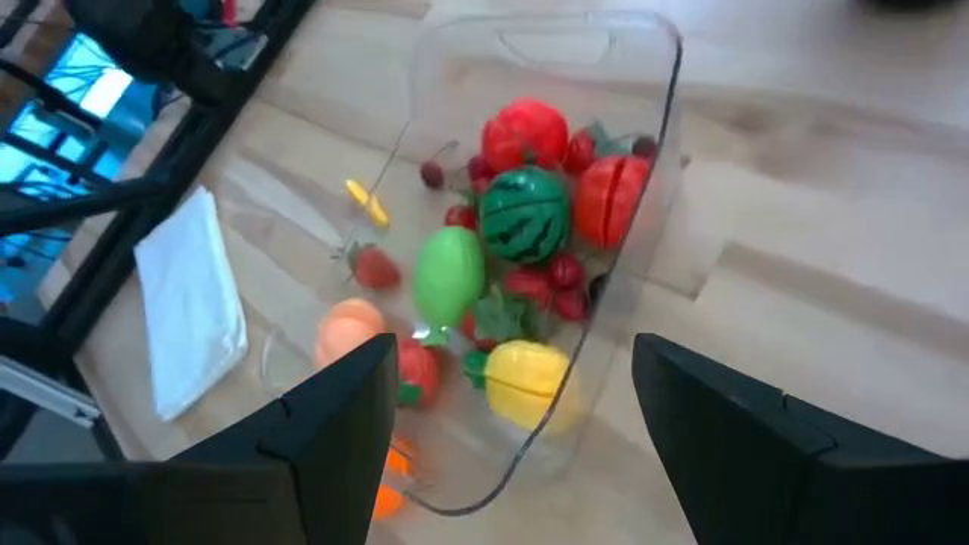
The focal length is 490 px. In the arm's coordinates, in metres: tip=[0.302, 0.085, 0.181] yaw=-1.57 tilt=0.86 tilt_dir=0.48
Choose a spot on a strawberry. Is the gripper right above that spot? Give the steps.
Strawberry: pixel (374, 270)
Spot straight below the gripper: (672, 423)
Error right in the picture ≈ -0.200 m
Error up in the picture ≈ 0.120 m
Picture right, in the arm's axes = (cos(yaw), sin(yaw)) = (cos(-1.57), sin(-1.57)) = (0.001, -1.000)
Picture up, in the arm's axes = (-sin(yaw), cos(yaw)) = (1.000, 0.001)
Move = error right * picture right + error up * picture up = -0.200 * (0.001, -1.000) + 0.120 * (1.000, 0.001) = (0.120, 0.200) m
Goal = tip + move = (0.302, 0.085) + (0.120, 0.200) = (0.422, 0.285) m
Length of the move = sqrt(0.120^2 + 0.200^2) = 0.233 m
Lined up (within 0.02 m)? 0.233 >= 0.02, so no
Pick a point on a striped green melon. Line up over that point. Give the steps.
Striped green melon: pixel (523, 206)
Spot straight below the gripper: (672, 423)
Error right in the picture ≈ -0.060 m
Error up in the picture ≈ 0.123 m
Picture right, in the arm's axes = (cos(yaw), sin(yaw)) = (cos(-1.57), sin(-1.57)) = (0.001, -1.000)
Picture up, in the arm's axes = (-sin(yaw), cos(yaw)) = (1.000, 0.001)
Move = error right * picture right + error up * picture up = -0.060 * (0.001, -1.000) + 0.123 * (1.000, 0.001) = (0.123, 0.060) m
Goal = tip + move = (0.302, 0.085) + (0.123, 0.060) = (0.425, 0.145) m
Length of the move = sqrt(0.123^2 + 0.060^2) = 0.137 m
Lined up before moving (within 0.02 m)? 0.137 >= 0.02, so no
